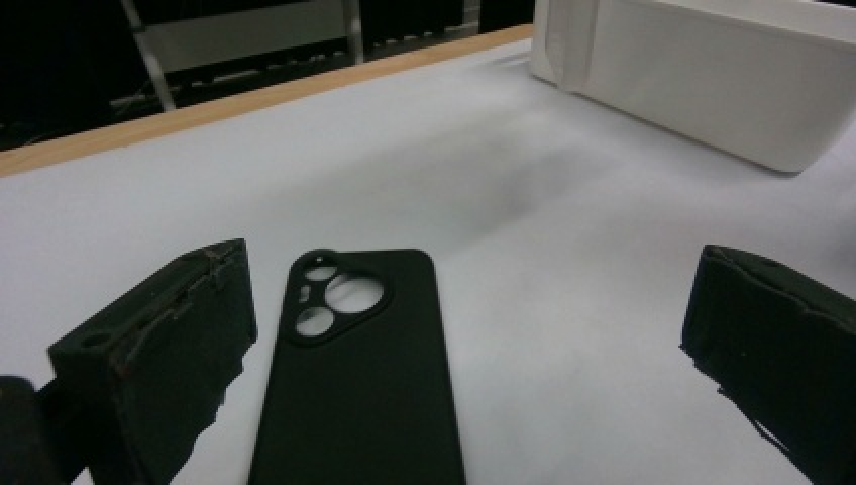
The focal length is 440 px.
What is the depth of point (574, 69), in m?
0.41
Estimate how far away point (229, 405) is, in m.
0.19
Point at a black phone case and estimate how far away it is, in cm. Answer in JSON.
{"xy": [356, 374], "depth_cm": 18.5}
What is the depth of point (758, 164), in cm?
33.6
